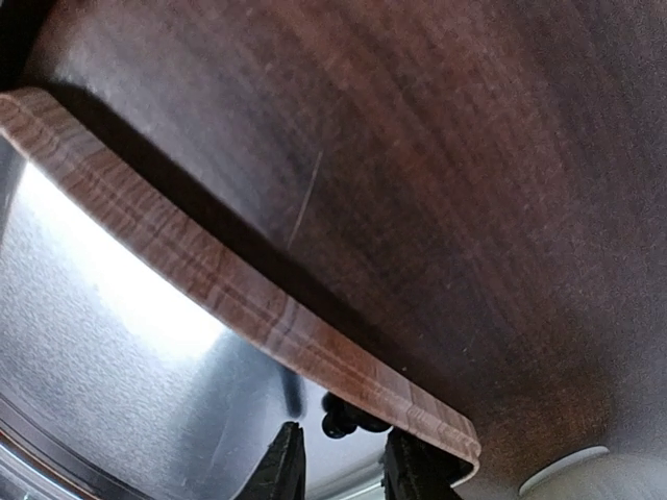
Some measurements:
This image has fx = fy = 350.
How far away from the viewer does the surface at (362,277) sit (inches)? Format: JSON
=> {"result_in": 2.9}
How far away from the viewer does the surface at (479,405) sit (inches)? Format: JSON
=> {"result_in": 3.8}
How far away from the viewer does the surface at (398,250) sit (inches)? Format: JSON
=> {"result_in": 2.8}
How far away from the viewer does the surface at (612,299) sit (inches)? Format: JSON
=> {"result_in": 3.1}
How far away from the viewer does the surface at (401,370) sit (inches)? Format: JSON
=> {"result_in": 3.5}
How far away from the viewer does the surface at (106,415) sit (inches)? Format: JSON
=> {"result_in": 4.2}
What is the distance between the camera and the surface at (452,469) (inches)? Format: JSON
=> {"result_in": 3.7}
